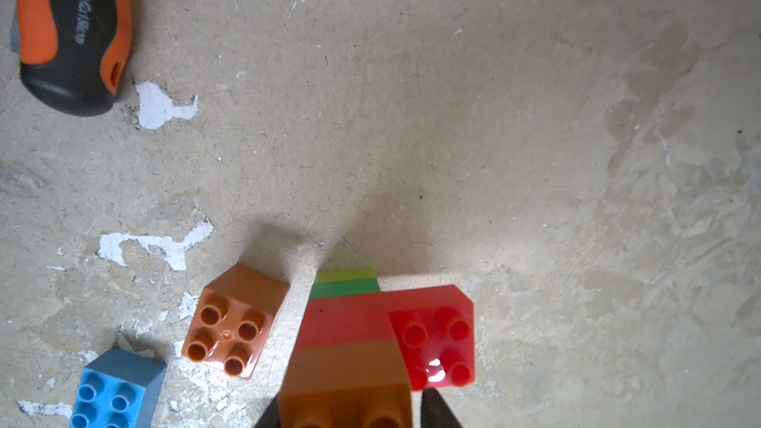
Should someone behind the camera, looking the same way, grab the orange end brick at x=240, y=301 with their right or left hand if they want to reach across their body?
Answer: Right
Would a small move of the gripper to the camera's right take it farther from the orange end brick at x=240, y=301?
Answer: Yes
